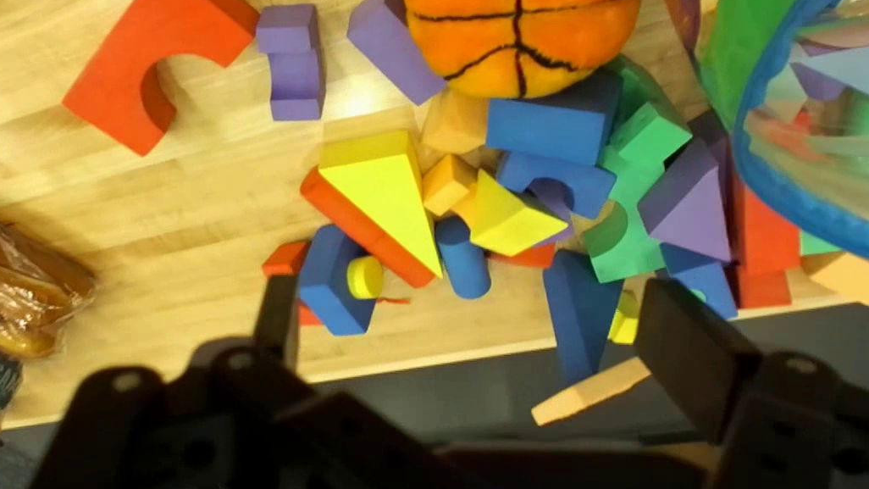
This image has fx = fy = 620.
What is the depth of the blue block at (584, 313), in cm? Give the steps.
True size ≈ 5.6 cm
Edge pixels: (551, 320), (616, 308)
Apparent size = √((616 − 551)² + (320 − 308)²) = 66 px
Depth = focal length × true size / apparent size = 620 × 5.6 / 66 = 52.6 cm
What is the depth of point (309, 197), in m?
0.530
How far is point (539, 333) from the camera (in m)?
0.685
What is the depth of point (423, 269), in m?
0.568
